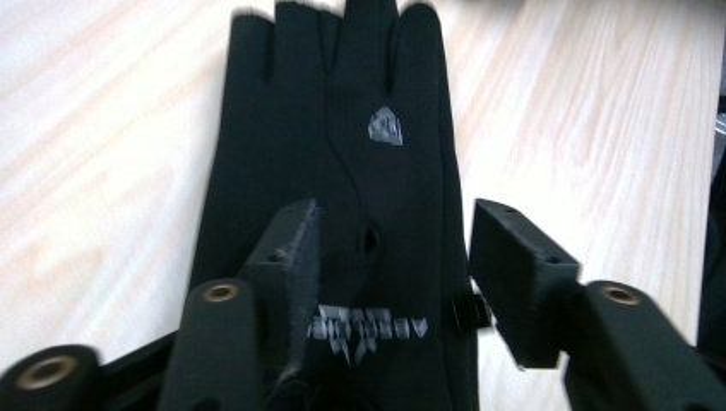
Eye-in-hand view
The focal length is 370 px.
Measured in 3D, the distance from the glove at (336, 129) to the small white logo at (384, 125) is 2 cm.
